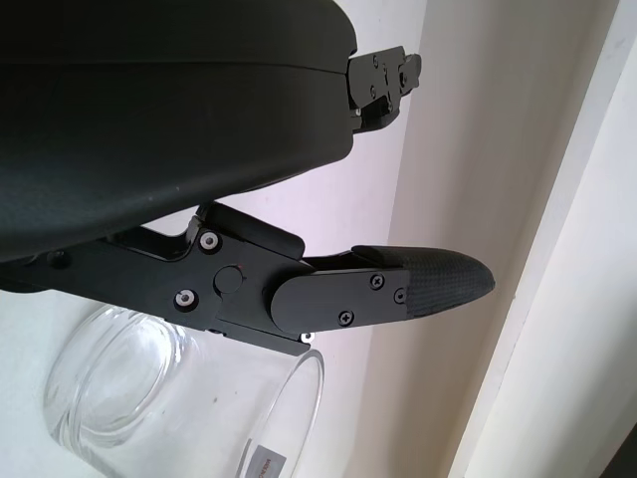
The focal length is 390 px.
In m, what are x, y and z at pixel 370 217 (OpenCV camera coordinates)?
(0.061, -0.020, 0.456)

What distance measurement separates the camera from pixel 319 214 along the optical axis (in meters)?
0.355

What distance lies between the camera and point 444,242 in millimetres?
510

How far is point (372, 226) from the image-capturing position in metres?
0.470

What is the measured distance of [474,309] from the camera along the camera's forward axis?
0.540 metres

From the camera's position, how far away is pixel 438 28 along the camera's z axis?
42.3 centimetres

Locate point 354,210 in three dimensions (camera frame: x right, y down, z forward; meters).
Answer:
(0.039, -0.026, 0.414)

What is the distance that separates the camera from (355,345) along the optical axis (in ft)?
1.833

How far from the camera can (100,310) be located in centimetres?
16.7

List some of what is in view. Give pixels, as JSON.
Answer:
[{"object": "cup", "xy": [169, 398]}]

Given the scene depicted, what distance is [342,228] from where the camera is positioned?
1.325 ft
